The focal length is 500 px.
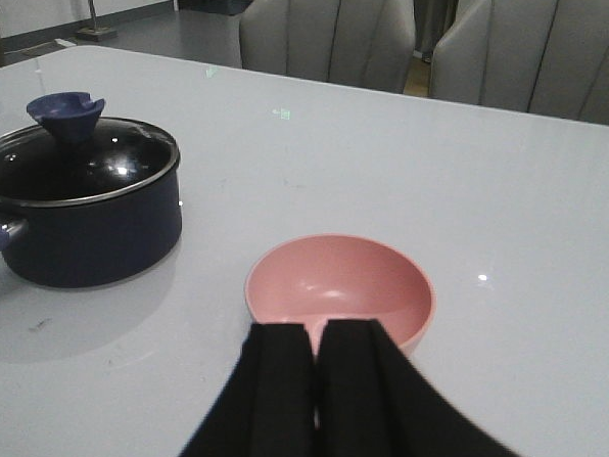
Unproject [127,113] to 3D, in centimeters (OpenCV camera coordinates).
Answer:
(-27.5, -17.8, 78.2)

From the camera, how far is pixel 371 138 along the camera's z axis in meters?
0.728

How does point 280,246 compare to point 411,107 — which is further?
point 411,107

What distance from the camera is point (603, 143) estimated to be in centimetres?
73.5

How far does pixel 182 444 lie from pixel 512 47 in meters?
1.179

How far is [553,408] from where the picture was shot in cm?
35.0

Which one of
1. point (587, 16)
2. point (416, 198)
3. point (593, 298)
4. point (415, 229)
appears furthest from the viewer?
point (587, 16)

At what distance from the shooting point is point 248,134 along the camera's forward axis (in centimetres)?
72.9

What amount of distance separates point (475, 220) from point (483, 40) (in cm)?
80.1

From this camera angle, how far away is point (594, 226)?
547mm

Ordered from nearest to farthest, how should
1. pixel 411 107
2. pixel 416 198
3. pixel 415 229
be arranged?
1. pixel 415 229
2. pixel 416 198
3. pixel 411 107

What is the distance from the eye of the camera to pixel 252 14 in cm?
133.7

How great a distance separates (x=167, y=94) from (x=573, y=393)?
738mm

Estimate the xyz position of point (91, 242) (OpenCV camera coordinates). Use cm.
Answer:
(-17.1, 1.1, 40.5)

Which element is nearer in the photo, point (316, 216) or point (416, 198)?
point (316, 216)

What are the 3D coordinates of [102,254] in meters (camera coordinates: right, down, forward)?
(-0.166, 0.021, 0.415)

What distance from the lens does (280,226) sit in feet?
1.728

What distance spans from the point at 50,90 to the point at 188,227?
20.30 inches

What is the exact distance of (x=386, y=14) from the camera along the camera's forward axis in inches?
49.72

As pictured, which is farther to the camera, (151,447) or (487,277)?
(487,277)

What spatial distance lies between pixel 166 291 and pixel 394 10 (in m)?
1.058

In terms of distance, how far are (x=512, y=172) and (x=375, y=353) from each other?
611 mm

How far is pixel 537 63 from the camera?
1.192m
